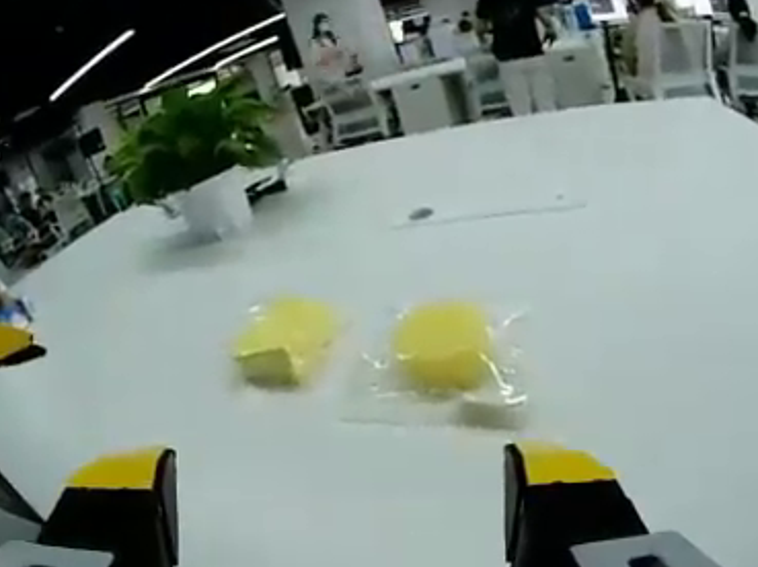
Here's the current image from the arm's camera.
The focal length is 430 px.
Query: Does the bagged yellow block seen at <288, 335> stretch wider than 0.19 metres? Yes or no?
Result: No
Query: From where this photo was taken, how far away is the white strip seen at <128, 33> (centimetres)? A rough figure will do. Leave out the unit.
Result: 461
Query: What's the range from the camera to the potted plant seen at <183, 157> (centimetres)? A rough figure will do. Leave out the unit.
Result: 77
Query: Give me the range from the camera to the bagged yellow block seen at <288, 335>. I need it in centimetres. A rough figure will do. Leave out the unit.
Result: 40
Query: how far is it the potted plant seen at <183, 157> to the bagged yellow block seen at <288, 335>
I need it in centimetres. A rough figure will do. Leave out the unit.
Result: 52
